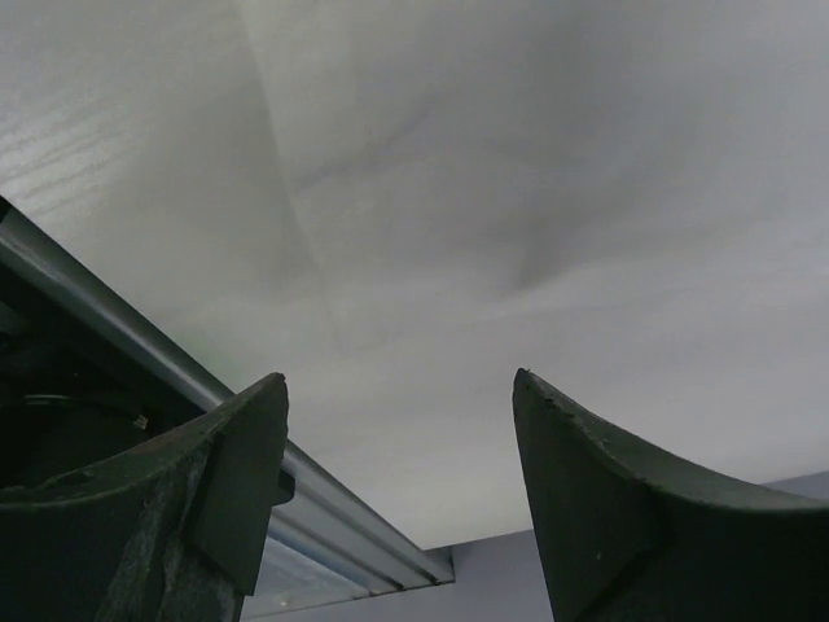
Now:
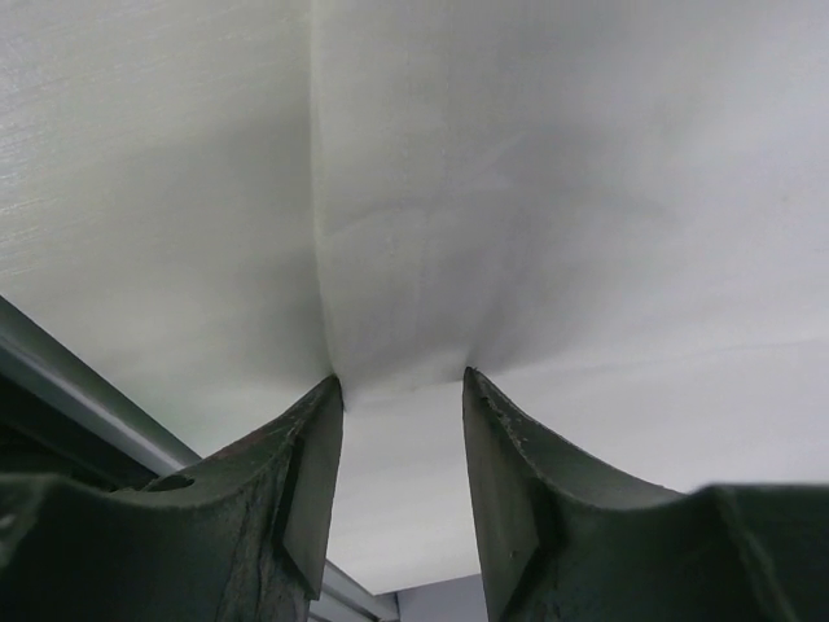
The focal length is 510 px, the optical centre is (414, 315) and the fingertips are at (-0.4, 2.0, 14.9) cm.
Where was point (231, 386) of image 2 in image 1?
[251, 324]
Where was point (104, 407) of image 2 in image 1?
[148, 342]
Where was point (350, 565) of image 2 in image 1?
[392, 514]
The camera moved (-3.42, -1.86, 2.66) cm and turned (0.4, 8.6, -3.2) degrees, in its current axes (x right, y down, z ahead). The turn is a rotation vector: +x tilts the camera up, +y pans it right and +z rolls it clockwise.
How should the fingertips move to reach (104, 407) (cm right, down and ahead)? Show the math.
Match in image 1: (148, 342)
Lens distortion: small
With the camera's turn undone = (148, 342) rotated by (-0.4, -8.6, 3.2) degrees = (40, 330)
Parallax in y = 330 − 407 = -77 px
Pixels from centre = 330 − 315 = 15 px
Depth = (focal length × move down − pixels from centre × move ahead) / parallax = (510 × (-1.86) − 15 × 2.66) / (-77) = (-948.6 − 39.9) / (-77) = -988.5 / (-77) = 12.8 cm
Right of the camera = (x − centre x) × depth / focal length = (104 − 414) × 12.8 / 510 = -7.8 cm
Down from the camera = (y − centre y) × depth / focal length = (407 − 315) × 12.8 / 510 = 2.3 cm
Offset = (right, down, depth) − fingertips = (-7.8, 2.3, 12.8) − (-0.4, 2.0, 14.9) = (-7.4, 0.3, -2.1) cm
Between the fingers? no
